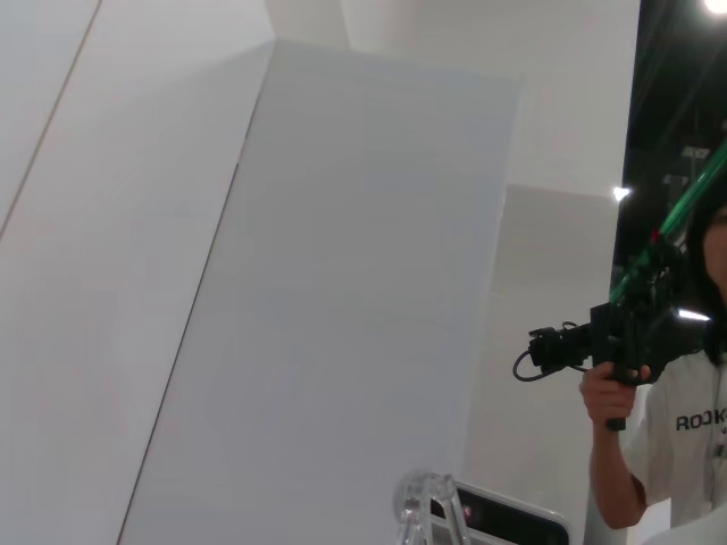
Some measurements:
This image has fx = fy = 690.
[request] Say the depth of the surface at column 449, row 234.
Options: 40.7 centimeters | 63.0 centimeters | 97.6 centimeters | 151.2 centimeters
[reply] 97.6 centimeters
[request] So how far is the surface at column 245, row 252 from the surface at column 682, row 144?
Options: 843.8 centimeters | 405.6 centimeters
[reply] 405.6 centimeters
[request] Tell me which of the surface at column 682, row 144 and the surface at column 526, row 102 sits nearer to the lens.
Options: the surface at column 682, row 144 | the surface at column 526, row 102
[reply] the surface at column 526, row 102
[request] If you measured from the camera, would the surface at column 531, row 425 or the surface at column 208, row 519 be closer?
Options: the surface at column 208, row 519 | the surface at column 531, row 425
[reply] the surface at column 208, row 519
